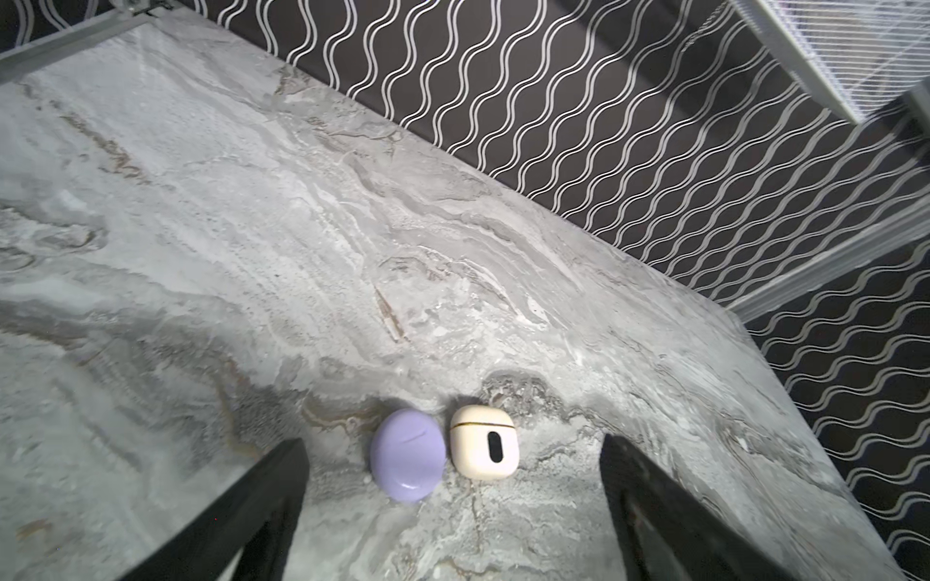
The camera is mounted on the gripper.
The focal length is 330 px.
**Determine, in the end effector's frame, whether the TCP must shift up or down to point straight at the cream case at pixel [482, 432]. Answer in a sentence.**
For pointing at the cream case at pixel [482, 432], the required vertical shift in gripper coordinates is down.

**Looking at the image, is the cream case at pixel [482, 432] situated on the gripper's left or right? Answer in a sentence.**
Horizontally, the cream case is offset from the gripper to the right.

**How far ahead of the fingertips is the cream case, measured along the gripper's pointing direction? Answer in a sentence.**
Along the tool axis, the cream case sits beyond the tool tip by 3.8 inches.

